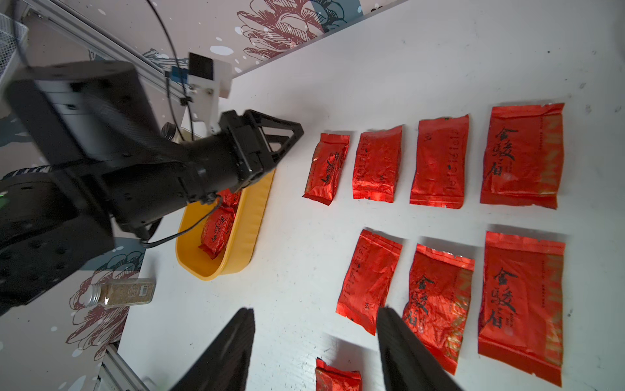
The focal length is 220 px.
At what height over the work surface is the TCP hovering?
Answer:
approx. 199 millimetres
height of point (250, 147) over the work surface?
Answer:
approx. 150 millimetres
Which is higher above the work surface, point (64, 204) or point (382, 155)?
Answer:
point (64, 204)
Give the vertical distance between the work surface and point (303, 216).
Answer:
approx. 0 millimetres
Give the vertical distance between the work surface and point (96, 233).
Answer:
approx. 236 millimetres
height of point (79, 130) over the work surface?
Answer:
approx. 264 millimetres
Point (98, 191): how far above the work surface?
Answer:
approx. 240 millimetres
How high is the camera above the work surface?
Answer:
approx. 290 millimetres
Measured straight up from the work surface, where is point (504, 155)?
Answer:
approx. 22 millimetres
